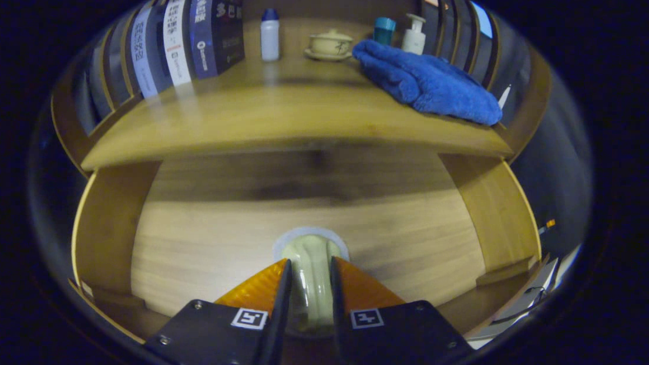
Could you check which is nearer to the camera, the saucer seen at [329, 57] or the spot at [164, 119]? Pretty sure it's the spot at [164, 119].
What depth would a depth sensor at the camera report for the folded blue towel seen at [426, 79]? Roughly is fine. The folded blue towel seen at [426, 79] sits about 14 centimetres away.
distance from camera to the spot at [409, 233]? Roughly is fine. I'd say 22 centimetres.
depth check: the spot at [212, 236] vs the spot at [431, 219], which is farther I think the spot at [431, 219].
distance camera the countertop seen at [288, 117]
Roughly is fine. I'd say 14 centimetres.
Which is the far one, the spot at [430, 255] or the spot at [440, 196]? The spot at [440, 196] is the farther one.
